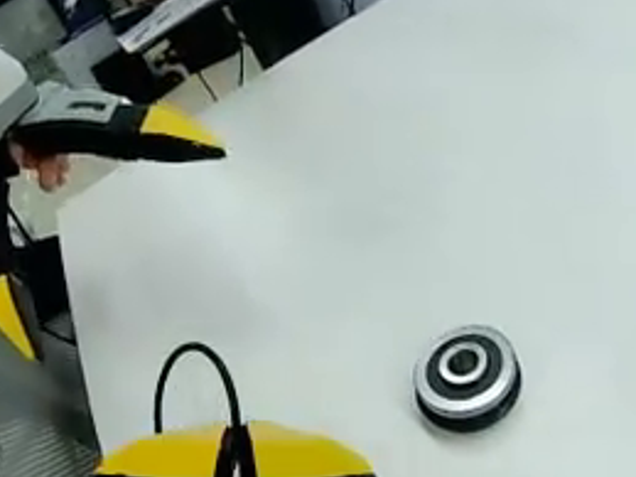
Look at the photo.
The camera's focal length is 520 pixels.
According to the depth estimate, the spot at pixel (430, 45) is 0.50 meters from the camera.
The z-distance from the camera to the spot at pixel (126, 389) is 0.29 meters.
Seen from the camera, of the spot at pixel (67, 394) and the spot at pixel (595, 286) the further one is the spot at pixel (67, 394).
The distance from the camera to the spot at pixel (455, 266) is 0.27 meters.
